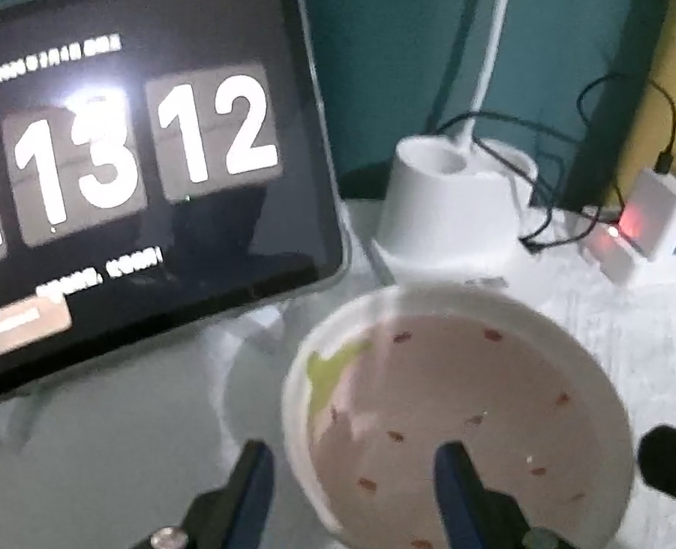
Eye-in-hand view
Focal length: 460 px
**Relative to the camera, is point [244, 181] farther off than point [83, 259]? Return a boolean.**
true

**What's the camera depth reading for point [398, 114], in centimetres? Use a full sentence.**
Point [398, 114] lies at roughly 27.7 centimeters from the camera.

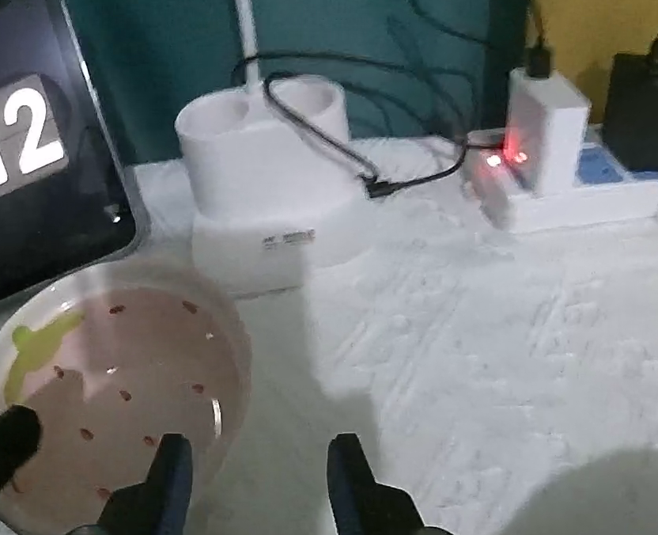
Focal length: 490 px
**What's the camera depth reading for point [407, 449], in centimetres? Use a full sentence.**
Point [407, 449] lies at roughly 18.9 centimeters from the camera.

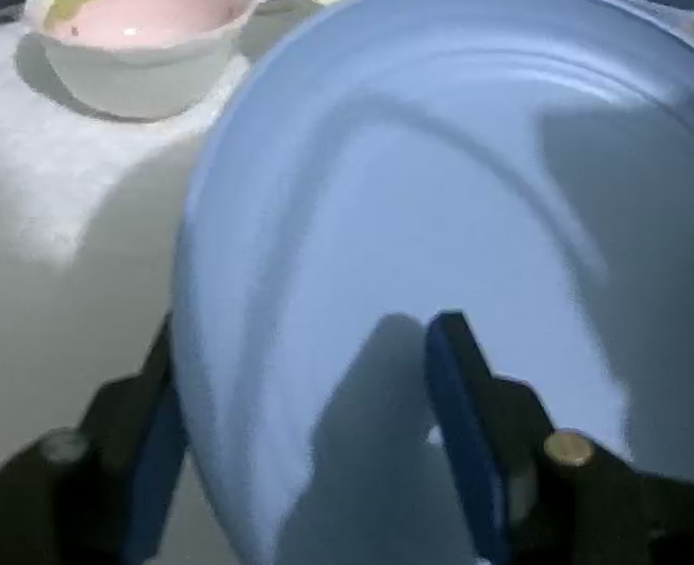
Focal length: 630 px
**What's the camera depth reading for point [396, 118], in centimetres? Use a full sentence.**
Point [396, 118] lies at roughly 15.3 centimeters from the camera.

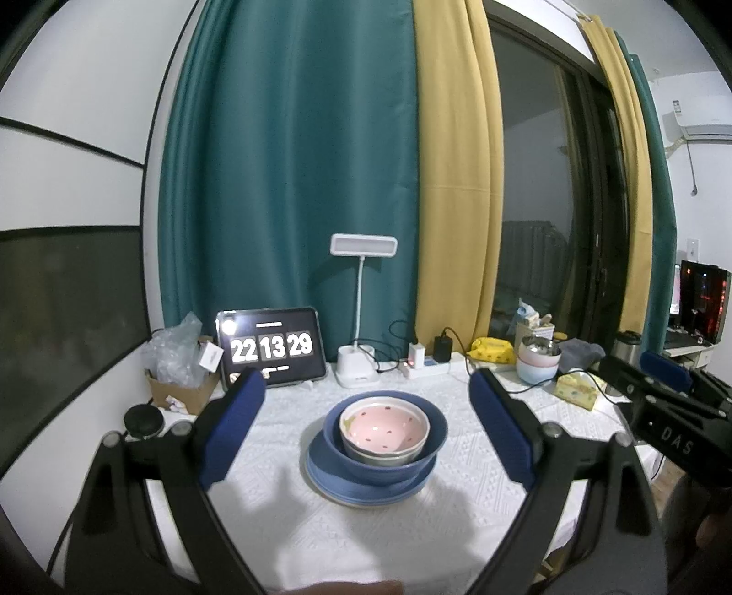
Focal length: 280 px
**What's the camera depth reading for point [453, 364], in centimetres? Use a full sentence.**
Point [453, 364] lies at roughly 72.0 centimeters from the camera.

